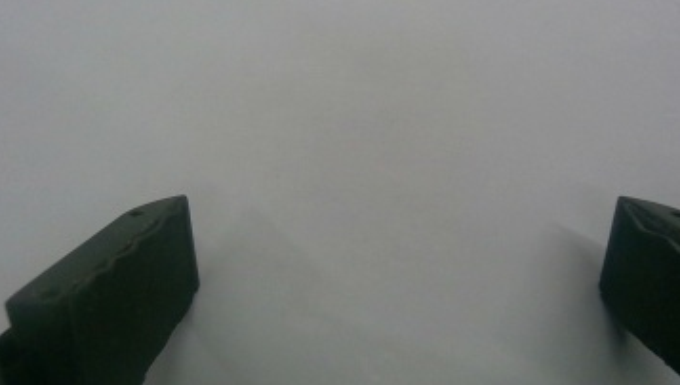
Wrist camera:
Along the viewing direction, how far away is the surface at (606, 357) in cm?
8.6

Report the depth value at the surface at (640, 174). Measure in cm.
10.4

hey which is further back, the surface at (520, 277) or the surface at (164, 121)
surface at (164, 121)

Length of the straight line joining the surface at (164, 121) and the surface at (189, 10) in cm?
4.4

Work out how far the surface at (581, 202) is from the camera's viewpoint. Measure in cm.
10.2

